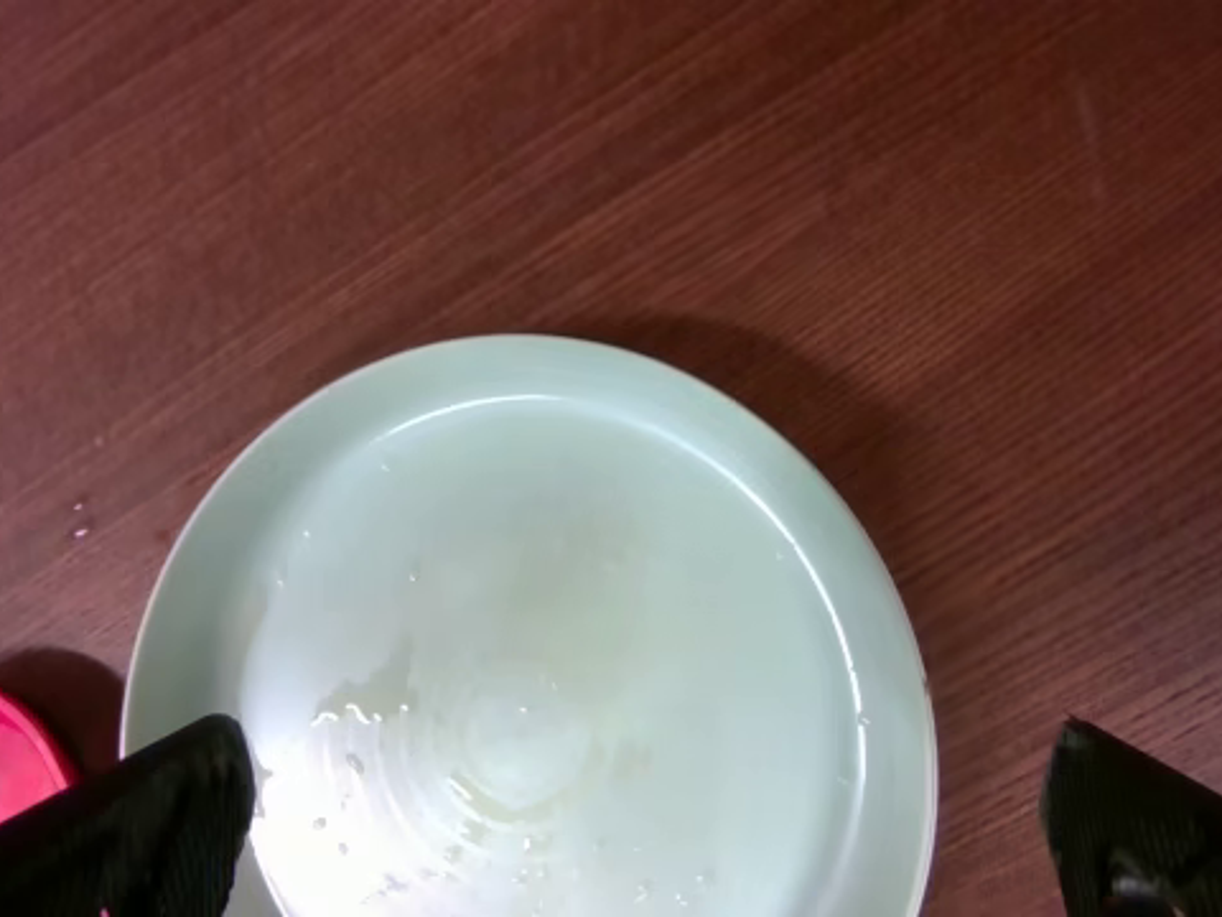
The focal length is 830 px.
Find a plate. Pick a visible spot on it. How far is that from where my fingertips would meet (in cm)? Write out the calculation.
Where the fingertips would meet: at (645, 759), depth ≈ 9.5 cm
Plate: at (528, 607), depth ≈ 20.4 cm
Forward = object depth - fingertip depth = 20.4 - 9.5 = 10.9 cm
Right of the fingertips ≈ -2.9 cm
Down from the fingertips ≈ 0.3 cm
Straight-line distance = √(forward² + right² + down²) = √(10.9² + (-2.9)² + 0.3²) = 11.3 cm
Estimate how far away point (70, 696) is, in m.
0.230
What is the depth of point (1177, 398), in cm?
19.1
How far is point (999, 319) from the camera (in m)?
0.201
